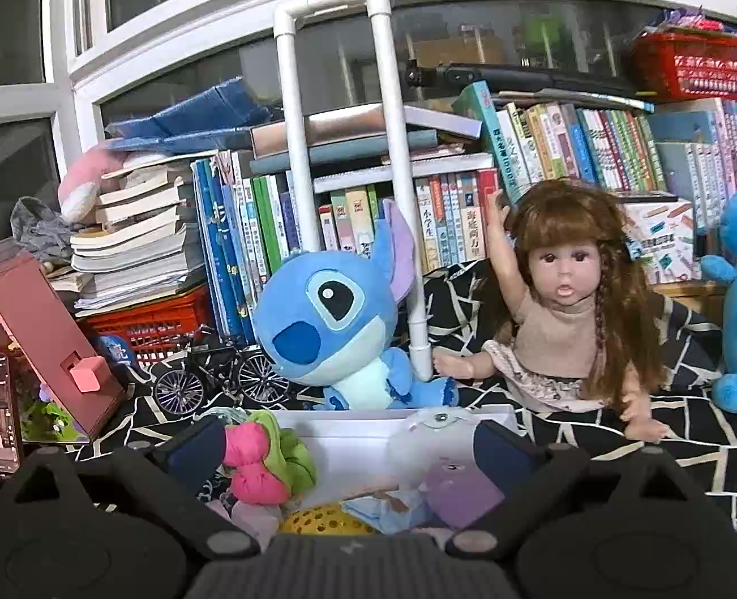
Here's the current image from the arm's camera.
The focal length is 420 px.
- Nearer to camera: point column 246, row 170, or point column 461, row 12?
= point column 246, row 170
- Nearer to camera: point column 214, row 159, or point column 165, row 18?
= point column 214, row 159
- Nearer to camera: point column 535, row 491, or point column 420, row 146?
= point column 535, row 491
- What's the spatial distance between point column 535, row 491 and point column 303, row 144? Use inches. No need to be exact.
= 17
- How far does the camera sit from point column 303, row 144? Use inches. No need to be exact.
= 17
